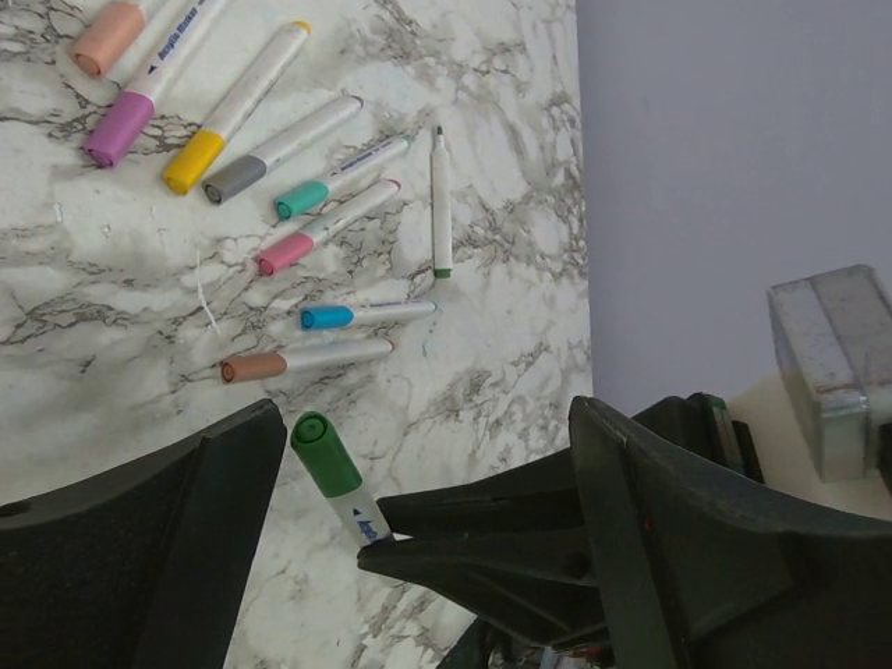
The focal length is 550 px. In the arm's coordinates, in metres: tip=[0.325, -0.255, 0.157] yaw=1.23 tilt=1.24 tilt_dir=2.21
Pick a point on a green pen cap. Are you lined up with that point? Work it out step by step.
Green pen cap: at (317, 445)
Spot straight below the gripper: (137, 393)
Offset right in the image ≈ -0.015 m (measured parallel to the ground, though from here the point appears right of the landing spot)
Offset up in the image ≈ -0.009 m
Image right, in the arm's axes = (cos(yaw), sin(yaw)) = (cos(1.23), sin(1.23)) = (0.334, 0.942)
Image up, in the arm's axes = (-sin(yaw), cos(yaw)) = (-0.942, 0.334)
Move = offset right · image right + offset up · image up = -0.015 · (0.334, 0.942) + (-0.009) · (-0.942, 0.334) = (0.003, -0.017) m
Goal = tip + move = (0.325, -0.255) + (0.003, -0.017) = (0.328, -0.272) m
Length of the move = √(0.003² + (-0.017)²) = 0.017 m
Lined up (within 0.02 m)? 0.017 < 0.02, so yes
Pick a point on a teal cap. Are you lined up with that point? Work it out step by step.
Teal cap: at (311, 194)
Spot straight below the gripper: (137, 393)
Offset right in the image ≈ 0.084 m
Offset up in the image ≈ 0.101 m
Image right, in the arm's axes = (cos(yaw), sin(yaw)) = (cos(1.23), sin(1.23)) = (0.334, 0.942)
Image up, in the arm's axes = (-sin(yaw), cos(yaw)) = (-0.942, 0.334)
Move = offset right · image right + offset up · image up = 0.084 · (0.334, 0.942) + 0.101 · (-0.942, 0.334) = (-0.067, 0.113) m
Goal = tip + move = (0.325, -0.255) + (-0.067, 0.113) = (0.258, -0.142) m
Length of the move = √((-0.067)² + 0.113²) = 0.131 m
Lined up (within 0.02 m)? 0.131 ≥ 0.02, so no
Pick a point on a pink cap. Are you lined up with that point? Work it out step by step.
Pink cap: at (131, 112)
Spot straight below the gripper: (137, 393)
Offset right in the image ≈ -0.011 m
Offset up in the image ≈ 0.110 m
Image right, in the arm's axes = (cos(yaw), sin(yaw)) = (cos(1.23), sin(1.23)) = (0.334, 0.942)
Image up, in the arm's axes = (-sin(yaw), cos(yaw)) = (-0.942, 0.334)
Move = offset right · image right + offset up · image up = -0.011 · (0.334, 0.942) + 0.110 · (-0.942, 0.334) = (-0.107, 0.026) m
Goal = tip + move = (0.325, -0.255) + (-0.107, 0.026) = (0.218, -0.229) m
Length of the move = √((-0.107)² + 0.026²) = 0.110 m
Lined up (within 0.02 m)? 0.110 ≥ 0.02, so no
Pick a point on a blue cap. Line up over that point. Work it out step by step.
Blue cap: at (314, 317)
Spot straight below the gripper: (137, 393)
Offset right in the image ≈ 0.089 m
Offset up in the image ≈ 0.036 m
Image right, in the arm's axes = (cos(yaw), sin(yaw)) = (cos(1.23), sin(1.23)) = (0.334, 0.942)
Image up, in the arm's axes = (-sin(yaw), cos(yaw)) = (-0.942, 0.334)
Move = offset right · image right + offset up · image up = 0.089 · (0.334, 0.942) + 0.036 · (-0.942, 0.334) = (-0.004, 0.096) m
Goal = tip + move = (0.325, -0.255) + (-0.004, 0.096) = (0.321, -0.159) m
Length of the move = √((-0.004)² + 0.096²) = 0.096 m
Lined up before the move (within 0.02 m)? 0.096 ≥ 0.02, so no
